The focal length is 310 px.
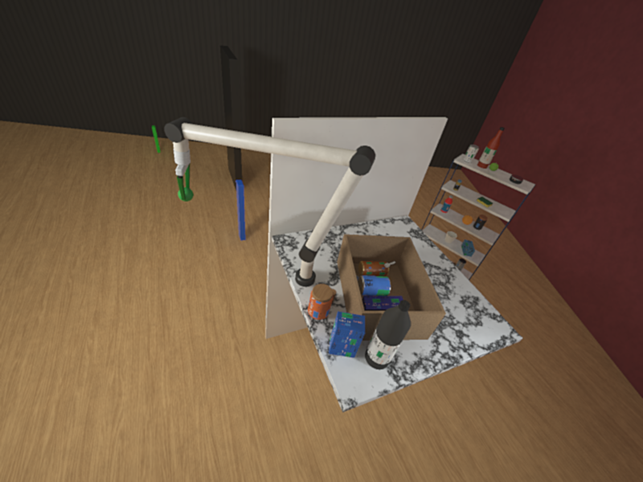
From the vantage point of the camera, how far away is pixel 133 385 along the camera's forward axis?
5.821ft

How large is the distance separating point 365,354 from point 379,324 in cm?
19.3

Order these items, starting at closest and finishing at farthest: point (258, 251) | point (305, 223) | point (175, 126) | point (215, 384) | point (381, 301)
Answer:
point (175, 126)
point (381, 301)
point (305, 223)
point (215, 384)
point (258, 251)

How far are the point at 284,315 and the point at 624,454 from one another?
2.243 metres

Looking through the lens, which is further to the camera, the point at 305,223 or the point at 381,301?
the point at 305,223

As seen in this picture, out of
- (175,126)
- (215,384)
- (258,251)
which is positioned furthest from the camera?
(258,251)

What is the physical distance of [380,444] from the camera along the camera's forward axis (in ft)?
5.655

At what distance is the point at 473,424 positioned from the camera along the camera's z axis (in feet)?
6.154

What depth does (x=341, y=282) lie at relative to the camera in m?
1.316

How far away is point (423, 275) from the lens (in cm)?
120.3

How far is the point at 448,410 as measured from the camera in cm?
191.9

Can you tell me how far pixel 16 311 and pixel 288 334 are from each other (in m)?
1.787

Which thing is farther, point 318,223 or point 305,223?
point 305,223

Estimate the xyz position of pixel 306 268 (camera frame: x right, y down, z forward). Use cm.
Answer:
(-5.9, 11.1, 122.3)

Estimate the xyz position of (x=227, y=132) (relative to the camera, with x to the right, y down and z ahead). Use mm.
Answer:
(-301, -347, 977)

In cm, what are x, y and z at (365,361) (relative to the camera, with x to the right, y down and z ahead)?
(15.2, 42.0, 106.3)

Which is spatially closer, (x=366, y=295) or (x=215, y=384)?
(x=366, y=295)

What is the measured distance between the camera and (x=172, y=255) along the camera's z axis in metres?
2.556

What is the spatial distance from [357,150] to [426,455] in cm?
174.9

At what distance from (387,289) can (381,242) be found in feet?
0.874

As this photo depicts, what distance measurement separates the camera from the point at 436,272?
4.762ft

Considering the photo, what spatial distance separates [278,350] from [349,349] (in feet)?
3.789

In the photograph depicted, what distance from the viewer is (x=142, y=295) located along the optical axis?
222.9 centimetres
